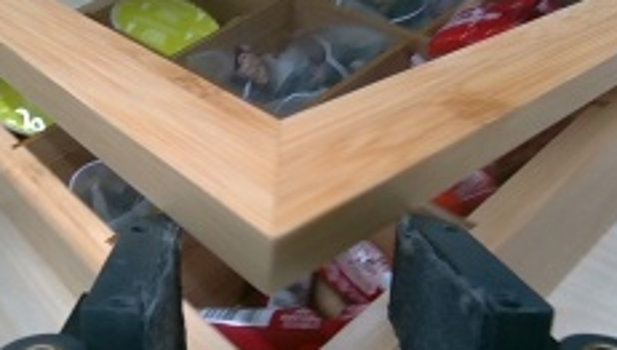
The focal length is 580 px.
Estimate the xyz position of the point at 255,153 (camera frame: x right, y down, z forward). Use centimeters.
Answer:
(-0.9, -0.3, 9.1)

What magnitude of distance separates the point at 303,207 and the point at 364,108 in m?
0.035

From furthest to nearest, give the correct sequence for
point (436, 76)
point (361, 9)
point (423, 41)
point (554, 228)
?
point (361, 9) > point (423, 41) > point (554, 228) > point (436, 76)

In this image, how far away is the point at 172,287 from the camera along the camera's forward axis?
7.9cm

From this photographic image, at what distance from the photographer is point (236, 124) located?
0.326 ft

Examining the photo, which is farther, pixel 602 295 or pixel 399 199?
pixel 602 295

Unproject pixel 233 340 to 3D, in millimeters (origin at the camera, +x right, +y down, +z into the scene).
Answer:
(-24, 52, 176)

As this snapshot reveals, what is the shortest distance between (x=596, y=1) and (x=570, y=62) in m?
0.062

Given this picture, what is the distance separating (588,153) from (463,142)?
0.289ft

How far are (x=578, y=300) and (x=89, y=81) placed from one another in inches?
7.67

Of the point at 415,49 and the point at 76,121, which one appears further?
the point at 415,49

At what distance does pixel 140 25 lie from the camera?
26.6cm

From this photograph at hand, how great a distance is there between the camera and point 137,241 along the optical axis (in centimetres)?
8.0

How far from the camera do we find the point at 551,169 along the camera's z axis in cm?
17.2

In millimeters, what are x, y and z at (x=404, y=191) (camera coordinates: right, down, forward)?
(15, 3, 97)

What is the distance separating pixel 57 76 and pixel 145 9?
0.171m

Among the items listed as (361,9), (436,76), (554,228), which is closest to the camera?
(436,76)

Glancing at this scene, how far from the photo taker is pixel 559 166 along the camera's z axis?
0.173 metres

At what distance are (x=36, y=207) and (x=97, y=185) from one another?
2.6 cm

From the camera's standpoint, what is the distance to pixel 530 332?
71 mm

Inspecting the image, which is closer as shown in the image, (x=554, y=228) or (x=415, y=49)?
(x=554, y=228)

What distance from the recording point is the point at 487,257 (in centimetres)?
8.4

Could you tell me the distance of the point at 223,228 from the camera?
0.081 meters
